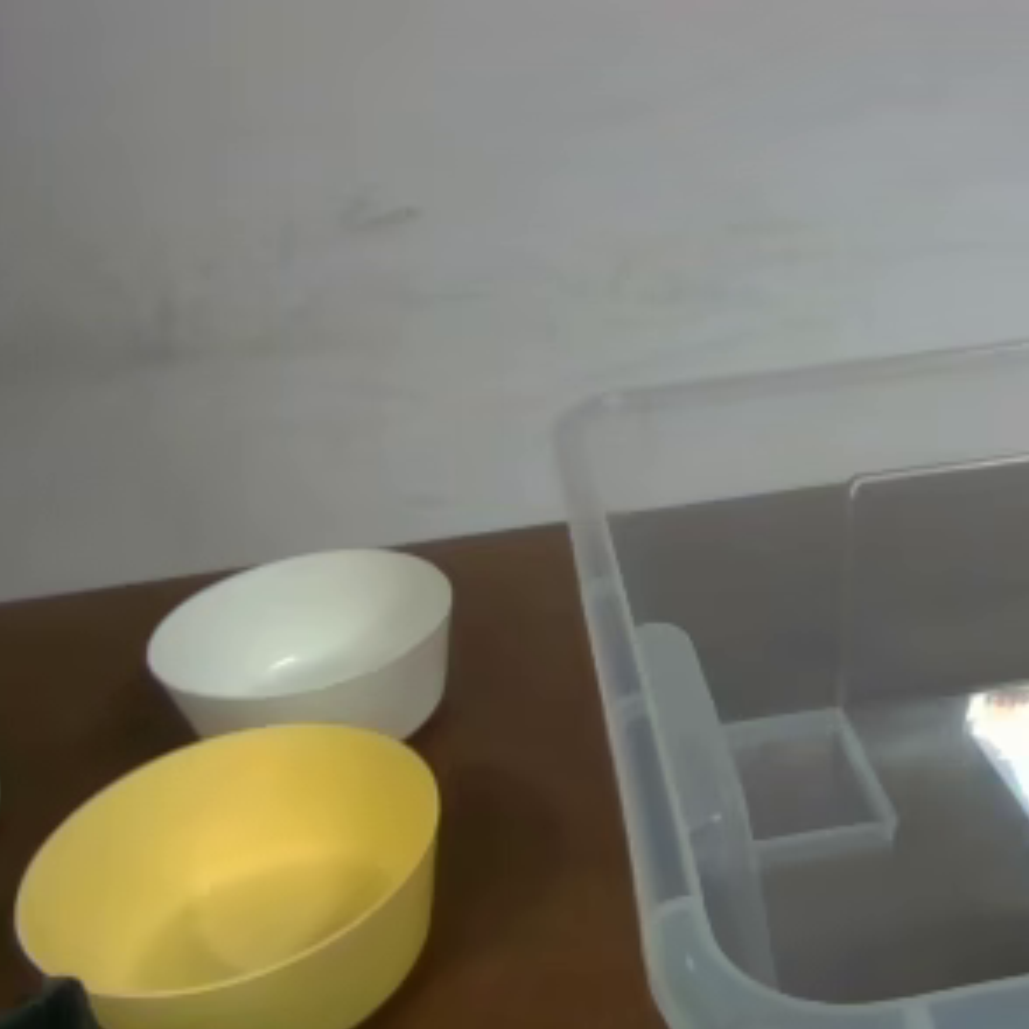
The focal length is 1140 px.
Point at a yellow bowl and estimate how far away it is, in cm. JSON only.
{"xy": [225, 890], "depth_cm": 37.3}
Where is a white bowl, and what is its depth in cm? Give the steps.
Position in the image: (302, 642)
Edges: (148, 644), (446, 644)
Apparent size = 446 - 148 = 298 px
Real size ≈ 12.1 cm
Depth = focal length · real size / apparent size = 1140 · 12.1 / 298 = 46.3 cm
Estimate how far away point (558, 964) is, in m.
0.339
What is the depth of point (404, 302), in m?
0.576
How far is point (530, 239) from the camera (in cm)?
57.0
